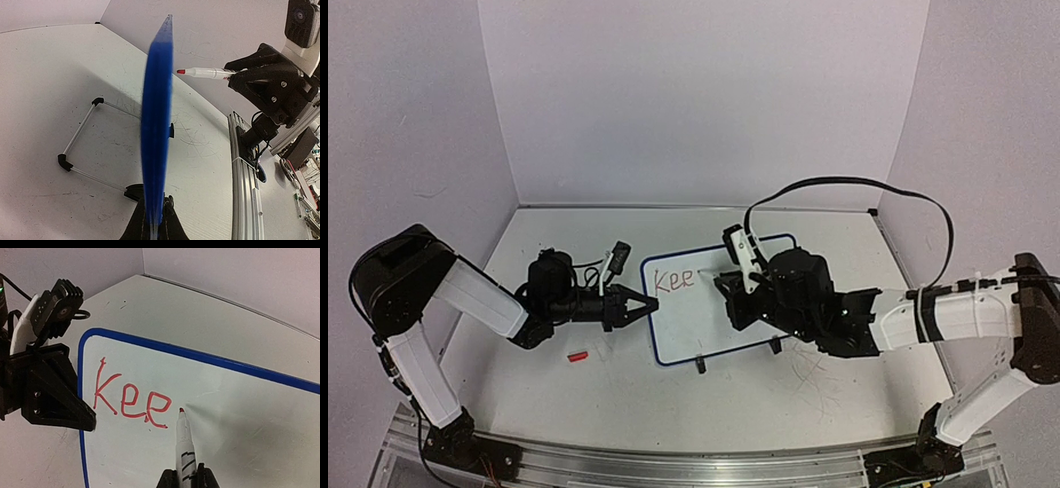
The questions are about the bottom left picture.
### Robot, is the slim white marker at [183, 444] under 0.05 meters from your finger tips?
yes

